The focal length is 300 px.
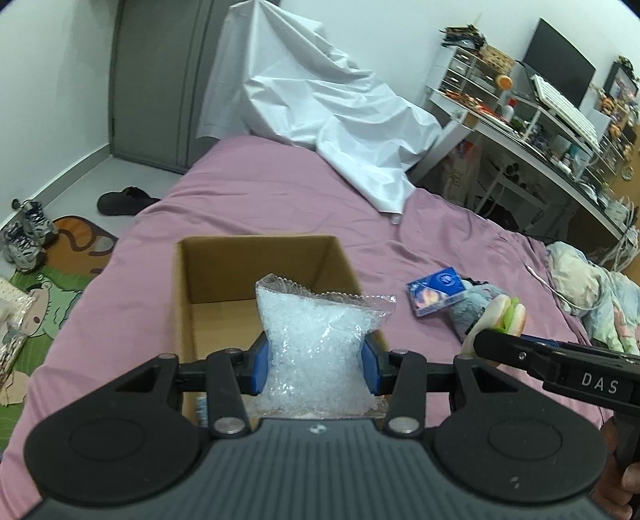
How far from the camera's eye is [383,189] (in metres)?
0.579

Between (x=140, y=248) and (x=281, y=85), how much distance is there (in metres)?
0.528

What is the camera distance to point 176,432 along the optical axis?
0.053 m

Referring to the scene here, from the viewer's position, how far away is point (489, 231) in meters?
0.635

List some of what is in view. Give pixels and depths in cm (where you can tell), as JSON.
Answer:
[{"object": "white sheet", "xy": [331, 120], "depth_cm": 68.4}, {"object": "open cardboard box", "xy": [223, 263], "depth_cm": 27.8}, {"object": "cluttered desk", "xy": [539, 131]}, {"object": "patterned blanket", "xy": [592, 287]}]

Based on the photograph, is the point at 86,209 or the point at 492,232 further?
the point at 86,209

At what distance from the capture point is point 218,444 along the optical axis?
5.2cm

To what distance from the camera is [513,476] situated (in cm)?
3.7

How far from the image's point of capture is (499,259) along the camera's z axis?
22.19 inches

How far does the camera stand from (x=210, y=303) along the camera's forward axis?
31.2 centimetres

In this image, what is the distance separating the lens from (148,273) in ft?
1.020

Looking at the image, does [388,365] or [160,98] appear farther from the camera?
[160,98]

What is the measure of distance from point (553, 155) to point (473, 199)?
42.2 centimetres

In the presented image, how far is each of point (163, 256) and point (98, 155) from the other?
4.339 ft

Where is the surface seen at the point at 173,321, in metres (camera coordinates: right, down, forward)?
(-0.150, 0.056, 0.283)

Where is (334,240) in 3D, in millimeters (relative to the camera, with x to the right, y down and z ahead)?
(18, -28, 295)

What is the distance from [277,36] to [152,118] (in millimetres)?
830

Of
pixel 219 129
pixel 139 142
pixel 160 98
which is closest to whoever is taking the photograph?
pixel 219 129
